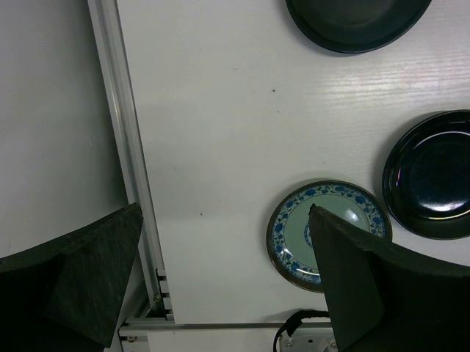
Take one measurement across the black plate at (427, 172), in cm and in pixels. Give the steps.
Physical span ≈ 13.8 cm
Opposite edges: (426, 119), (426, 237)
Apparent span = 237 - 119 = 118 px
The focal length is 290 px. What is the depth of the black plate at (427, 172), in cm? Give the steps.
Distance = focal length · physical span / apparent span = 290 · 13.8 / 118 = 33.9 cm
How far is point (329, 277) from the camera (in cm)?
11.8
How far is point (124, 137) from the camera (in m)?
0.40
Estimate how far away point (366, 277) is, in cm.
8.5
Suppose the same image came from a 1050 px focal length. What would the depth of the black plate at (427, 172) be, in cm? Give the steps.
Distance = focal length · physical span / apparent span = 1050 · 13.8 / 118 = 122.8 cm
